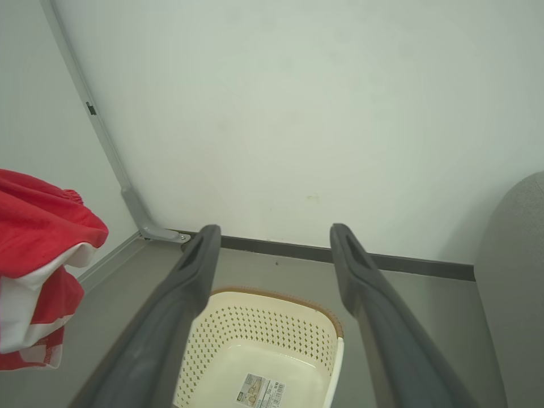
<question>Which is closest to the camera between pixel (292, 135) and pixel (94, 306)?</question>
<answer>pixel (292, 135)</answer>
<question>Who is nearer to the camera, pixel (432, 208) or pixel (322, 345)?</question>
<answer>pixel (322, 345)</answer>
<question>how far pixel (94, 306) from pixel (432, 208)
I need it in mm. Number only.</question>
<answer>935</answer>
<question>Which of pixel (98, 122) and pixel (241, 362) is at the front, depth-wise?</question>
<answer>pixel (241, 362)</answer>
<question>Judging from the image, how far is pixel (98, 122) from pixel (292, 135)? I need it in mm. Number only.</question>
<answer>600</answer>
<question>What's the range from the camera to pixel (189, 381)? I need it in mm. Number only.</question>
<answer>508</answer>
